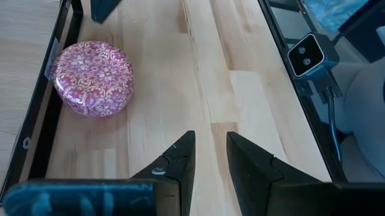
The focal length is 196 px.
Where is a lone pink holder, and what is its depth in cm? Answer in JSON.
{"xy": [92, 76], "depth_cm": 15.7}
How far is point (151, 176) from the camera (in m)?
0.061
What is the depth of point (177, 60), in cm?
23.8
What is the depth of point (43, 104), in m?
0.172
